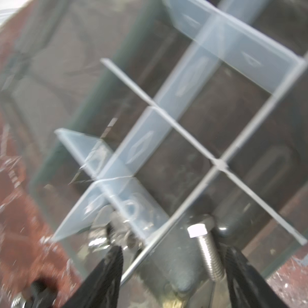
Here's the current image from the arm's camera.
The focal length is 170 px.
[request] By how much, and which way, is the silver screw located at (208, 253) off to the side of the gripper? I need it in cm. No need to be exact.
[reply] right 3 cm
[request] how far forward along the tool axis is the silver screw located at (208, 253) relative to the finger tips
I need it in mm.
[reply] 35 mm
